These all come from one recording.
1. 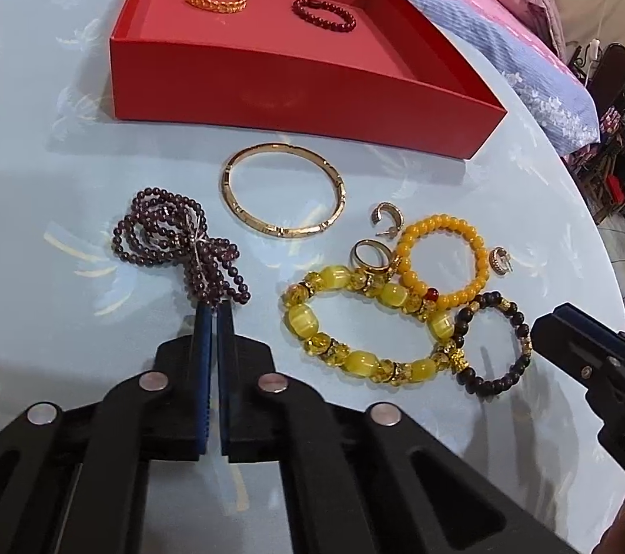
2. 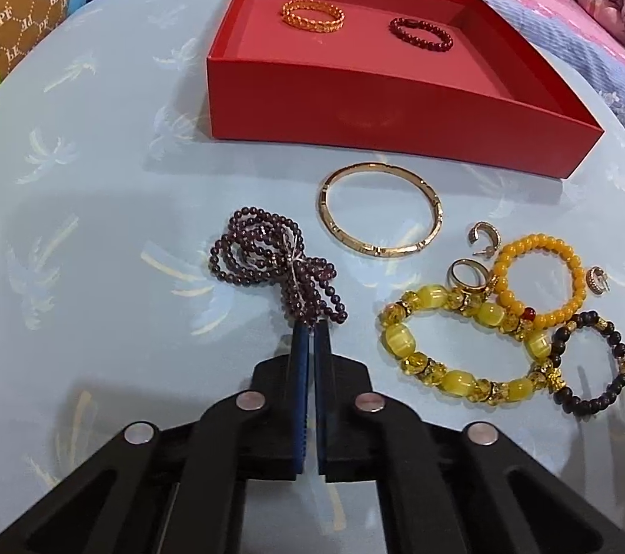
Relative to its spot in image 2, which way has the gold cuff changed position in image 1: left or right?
left
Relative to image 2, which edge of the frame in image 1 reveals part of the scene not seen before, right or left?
right
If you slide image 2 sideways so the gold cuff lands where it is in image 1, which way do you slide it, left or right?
left
